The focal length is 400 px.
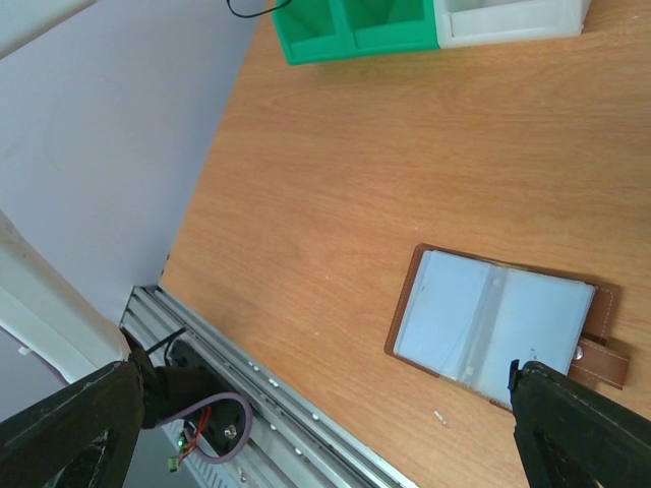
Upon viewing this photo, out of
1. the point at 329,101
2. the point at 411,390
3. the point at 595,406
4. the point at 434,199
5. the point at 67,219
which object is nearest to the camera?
the point at 595,406

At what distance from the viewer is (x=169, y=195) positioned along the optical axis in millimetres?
742

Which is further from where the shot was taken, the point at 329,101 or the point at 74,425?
the point at 329,101

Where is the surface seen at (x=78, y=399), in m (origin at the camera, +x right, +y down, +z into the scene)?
(-0.044, 0.029, 0.072)

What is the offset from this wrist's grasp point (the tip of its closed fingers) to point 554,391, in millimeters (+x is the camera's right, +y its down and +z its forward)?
(43, -5, -20)

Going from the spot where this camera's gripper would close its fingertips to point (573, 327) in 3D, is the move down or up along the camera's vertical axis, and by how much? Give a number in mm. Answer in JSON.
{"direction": "down", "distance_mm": 22}

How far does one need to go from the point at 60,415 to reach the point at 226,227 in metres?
0.543

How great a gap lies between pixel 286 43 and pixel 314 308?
0.346 meters

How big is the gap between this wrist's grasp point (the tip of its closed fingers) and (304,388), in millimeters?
345

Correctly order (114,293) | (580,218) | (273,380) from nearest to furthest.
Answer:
1. (580,218)
2. (273,380)
3. (114,293)

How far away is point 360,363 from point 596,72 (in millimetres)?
312

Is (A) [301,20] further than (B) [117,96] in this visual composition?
No

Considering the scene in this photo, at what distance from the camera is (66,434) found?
0.068 m

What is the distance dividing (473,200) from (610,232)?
0.104 m

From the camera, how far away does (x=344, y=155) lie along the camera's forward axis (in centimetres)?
46.9

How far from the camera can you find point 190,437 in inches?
18.51

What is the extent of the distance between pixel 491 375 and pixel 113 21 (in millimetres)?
708

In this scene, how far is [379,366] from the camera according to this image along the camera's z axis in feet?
1.198

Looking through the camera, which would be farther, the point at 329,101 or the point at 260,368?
the point at 329,101

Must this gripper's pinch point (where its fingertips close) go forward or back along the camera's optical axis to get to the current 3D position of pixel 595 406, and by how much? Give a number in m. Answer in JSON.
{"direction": "back", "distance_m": 0.028}

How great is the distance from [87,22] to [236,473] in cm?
65.7

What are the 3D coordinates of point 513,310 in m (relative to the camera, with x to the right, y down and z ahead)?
(0.139, 0.051, 0.291)

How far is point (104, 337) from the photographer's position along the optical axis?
38.6cm

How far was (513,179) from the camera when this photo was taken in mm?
328

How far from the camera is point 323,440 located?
38.8 cm

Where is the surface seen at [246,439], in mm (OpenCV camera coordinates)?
(-84, 219, 439)

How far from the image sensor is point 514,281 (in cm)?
29.7
